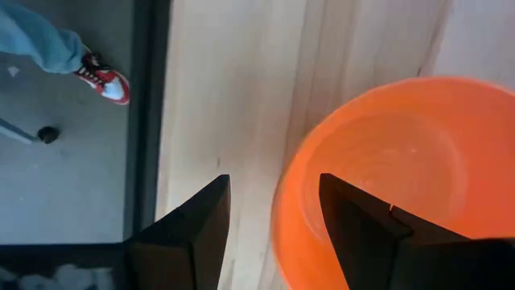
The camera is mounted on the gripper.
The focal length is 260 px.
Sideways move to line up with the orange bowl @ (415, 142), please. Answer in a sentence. The off-center distance of the orange bowl from the gripper centerline is 0.075 m to the right.
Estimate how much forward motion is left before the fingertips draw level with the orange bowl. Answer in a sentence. The along-axis distance from the fingertips to the orange bowl works out to 0.036 m.
